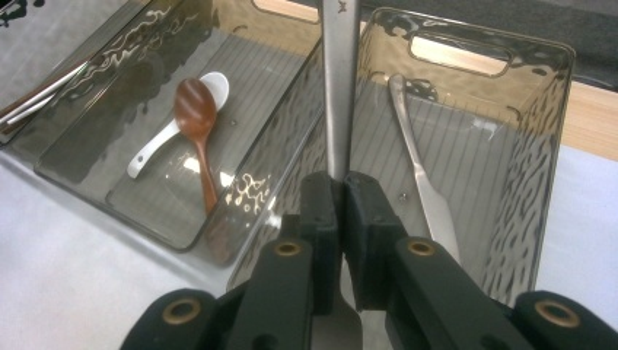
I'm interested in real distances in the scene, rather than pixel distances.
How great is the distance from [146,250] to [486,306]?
291mm

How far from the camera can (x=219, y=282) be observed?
0.262m

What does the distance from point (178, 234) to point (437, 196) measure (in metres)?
0.230

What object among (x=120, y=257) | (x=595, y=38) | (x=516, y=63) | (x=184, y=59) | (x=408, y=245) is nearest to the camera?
(x=408, y=245)

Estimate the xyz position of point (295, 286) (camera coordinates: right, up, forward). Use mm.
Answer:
(-2, -21, 60)

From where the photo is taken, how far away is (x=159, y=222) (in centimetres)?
28.9

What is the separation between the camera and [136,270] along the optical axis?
275 millimetres

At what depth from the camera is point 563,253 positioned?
245mm

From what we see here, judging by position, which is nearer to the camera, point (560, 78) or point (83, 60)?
point (560, 78)

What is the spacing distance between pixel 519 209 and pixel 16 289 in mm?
418

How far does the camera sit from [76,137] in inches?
10.39

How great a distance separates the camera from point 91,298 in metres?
0.269

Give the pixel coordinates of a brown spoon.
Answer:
[197, 110]

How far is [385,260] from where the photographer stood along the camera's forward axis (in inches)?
3.03

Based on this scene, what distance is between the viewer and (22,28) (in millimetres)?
347

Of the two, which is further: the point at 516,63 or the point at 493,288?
the point at 516,63

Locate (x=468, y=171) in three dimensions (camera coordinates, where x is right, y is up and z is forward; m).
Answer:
(0.141, 0.005, 0.278)

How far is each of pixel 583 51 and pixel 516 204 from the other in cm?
130.3
